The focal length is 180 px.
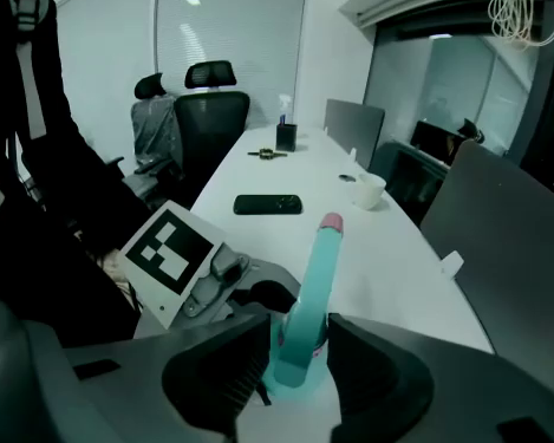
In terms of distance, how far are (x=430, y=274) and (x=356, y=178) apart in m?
0.423

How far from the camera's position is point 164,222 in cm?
13.6

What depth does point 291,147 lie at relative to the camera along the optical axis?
80.7 centimetres

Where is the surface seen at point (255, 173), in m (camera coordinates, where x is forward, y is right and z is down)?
(0.615, -0.075, -0.168)

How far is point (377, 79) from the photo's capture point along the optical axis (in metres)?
1.138

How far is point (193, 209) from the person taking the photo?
442mm

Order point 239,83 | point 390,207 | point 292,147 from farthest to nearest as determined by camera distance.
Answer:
point 239,83, point 292,147, point 390,207

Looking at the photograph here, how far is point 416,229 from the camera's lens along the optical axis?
1.279 feet

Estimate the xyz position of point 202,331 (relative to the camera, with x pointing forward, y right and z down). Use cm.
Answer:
(6.4, -3.1, 4.4)

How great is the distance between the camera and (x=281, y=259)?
32.6 cm

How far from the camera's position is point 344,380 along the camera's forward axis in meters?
0.067

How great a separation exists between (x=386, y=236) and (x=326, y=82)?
1.435 m

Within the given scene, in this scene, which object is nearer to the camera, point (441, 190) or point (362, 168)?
point (441, 190)

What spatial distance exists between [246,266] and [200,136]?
50.15 inches

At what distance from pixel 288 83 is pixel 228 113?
580mm

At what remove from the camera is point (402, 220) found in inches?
16.56

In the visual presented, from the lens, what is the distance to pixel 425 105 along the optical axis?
1.123m

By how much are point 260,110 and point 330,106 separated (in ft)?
1.950

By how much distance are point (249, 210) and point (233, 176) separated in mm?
222

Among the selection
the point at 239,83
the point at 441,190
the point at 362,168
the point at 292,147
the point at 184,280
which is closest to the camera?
the point at 184,280

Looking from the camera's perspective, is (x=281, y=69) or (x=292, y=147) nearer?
(x=292, y=147)

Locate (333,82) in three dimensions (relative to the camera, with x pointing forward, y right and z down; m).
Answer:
(1.196, 0.432, -1.138)

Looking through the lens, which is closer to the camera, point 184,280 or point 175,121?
point 184,280
